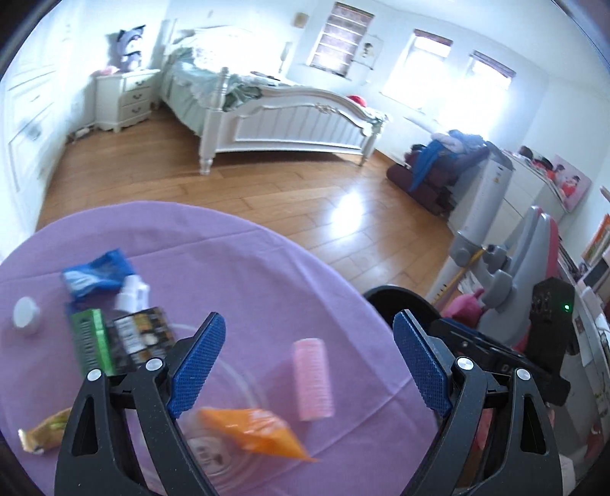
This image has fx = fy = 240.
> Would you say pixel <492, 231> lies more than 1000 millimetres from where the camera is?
yes
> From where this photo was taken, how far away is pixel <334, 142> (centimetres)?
200.0 centimetres.
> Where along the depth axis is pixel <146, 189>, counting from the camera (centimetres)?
The depth is 108.3 centimetres.
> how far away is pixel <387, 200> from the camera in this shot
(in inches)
80.8 inches or so.
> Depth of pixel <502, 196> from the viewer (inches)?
Maybe 17.4 inches.
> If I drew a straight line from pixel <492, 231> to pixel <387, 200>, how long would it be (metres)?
roughly 1.049 metres
